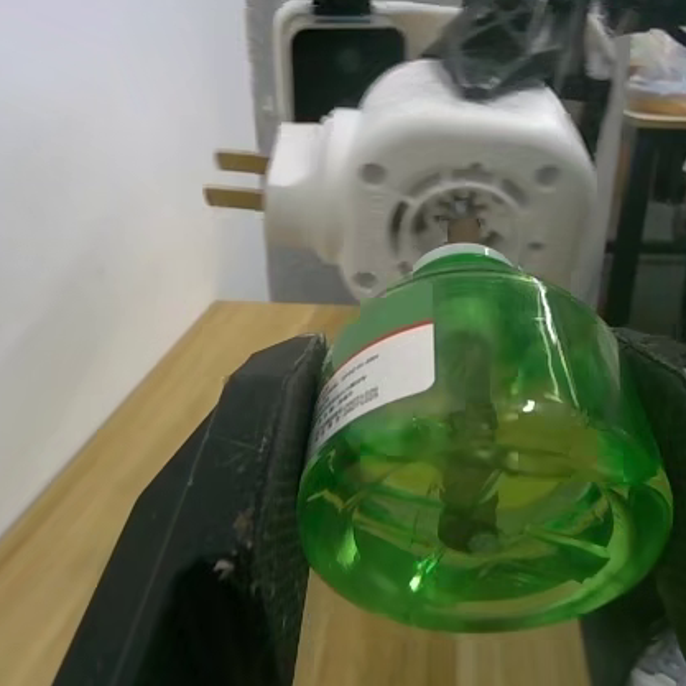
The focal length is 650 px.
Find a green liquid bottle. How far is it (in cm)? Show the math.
Location: (458, 400)
Opposite edges: (316, 408), (667, 481)
Span in pixels = sqrt((667 - 316)**2 + (481 - 408)**2) = 359 px
True span ~ 4.1 cm
Distance = focal length * true span / span in pixels = 650 * 4.1 / 359 = 7.4 cm
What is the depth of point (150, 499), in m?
0.06
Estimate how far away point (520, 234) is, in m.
0.13
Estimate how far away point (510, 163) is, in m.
0.12
